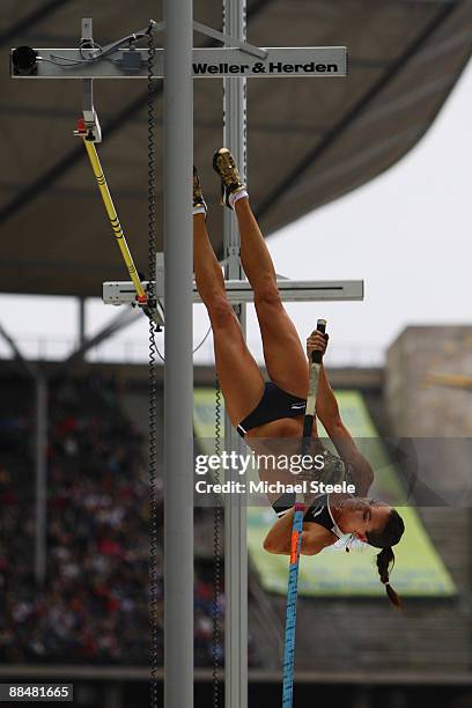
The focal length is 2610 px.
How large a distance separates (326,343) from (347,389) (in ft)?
184

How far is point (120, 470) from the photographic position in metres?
58.5

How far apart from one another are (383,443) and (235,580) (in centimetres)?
410

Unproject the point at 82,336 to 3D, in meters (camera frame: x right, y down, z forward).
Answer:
(-3.09, -0.36, 52.59)

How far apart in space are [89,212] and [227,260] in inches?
1033

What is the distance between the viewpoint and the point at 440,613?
176ft

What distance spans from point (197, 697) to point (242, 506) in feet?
83.4

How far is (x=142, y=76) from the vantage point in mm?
10914

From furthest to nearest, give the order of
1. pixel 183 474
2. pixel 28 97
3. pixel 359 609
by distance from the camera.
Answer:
1. pixel 359 609
2. pixel 28 97
3. pixel 183 474

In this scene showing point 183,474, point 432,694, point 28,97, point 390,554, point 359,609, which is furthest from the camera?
point 359,609

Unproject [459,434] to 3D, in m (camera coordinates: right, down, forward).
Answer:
(5.34, 1.92, 62.25)

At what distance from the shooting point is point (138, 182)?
1565 inches

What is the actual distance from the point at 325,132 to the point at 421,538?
2361 cm

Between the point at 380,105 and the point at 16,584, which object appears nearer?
the point at 380,105

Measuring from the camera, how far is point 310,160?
39156 millimetres

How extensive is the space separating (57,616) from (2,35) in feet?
53.1

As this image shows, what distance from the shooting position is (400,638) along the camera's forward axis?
51.5 meters

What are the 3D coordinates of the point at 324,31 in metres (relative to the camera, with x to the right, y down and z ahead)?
(1.19, -4.33, 35.09)

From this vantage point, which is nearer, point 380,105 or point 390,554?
point 390,554

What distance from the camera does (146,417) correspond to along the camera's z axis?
62.7m

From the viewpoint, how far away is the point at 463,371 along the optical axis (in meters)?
63.2

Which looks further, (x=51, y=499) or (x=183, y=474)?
(x=51, y=499)

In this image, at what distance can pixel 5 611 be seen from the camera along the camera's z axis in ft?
154
